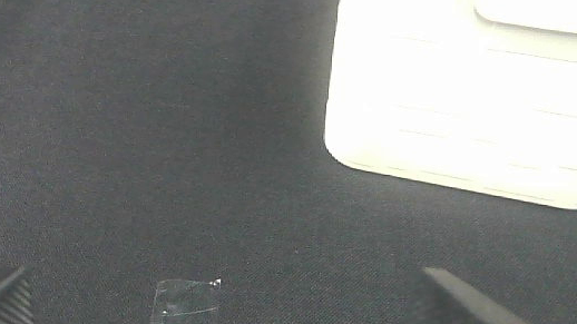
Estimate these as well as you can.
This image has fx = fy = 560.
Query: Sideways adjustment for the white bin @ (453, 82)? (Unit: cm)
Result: My estimate is 15.1 centimeters to the right.
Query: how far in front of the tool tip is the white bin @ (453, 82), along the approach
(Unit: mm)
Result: About 241 millimeters along the axis.
